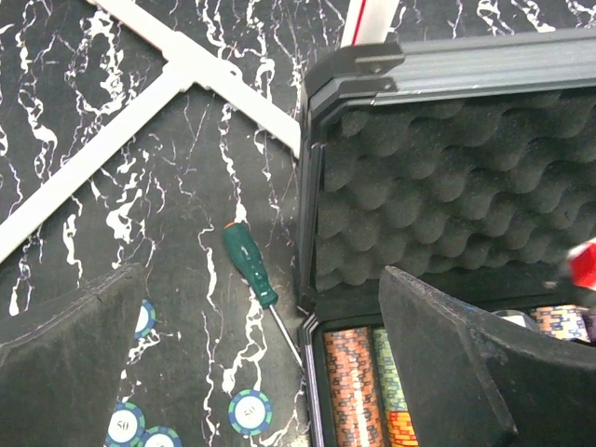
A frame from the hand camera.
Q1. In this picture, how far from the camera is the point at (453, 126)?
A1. Approx. 8.7 in.

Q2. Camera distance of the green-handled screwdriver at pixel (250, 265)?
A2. Approx. 15.0 in.

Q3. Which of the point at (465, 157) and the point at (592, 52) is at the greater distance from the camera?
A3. The point at (465, 157).

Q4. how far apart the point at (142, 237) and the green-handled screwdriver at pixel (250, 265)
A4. Approx. 4.7 in.

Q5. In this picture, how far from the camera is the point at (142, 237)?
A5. Approx. 15.9 in.

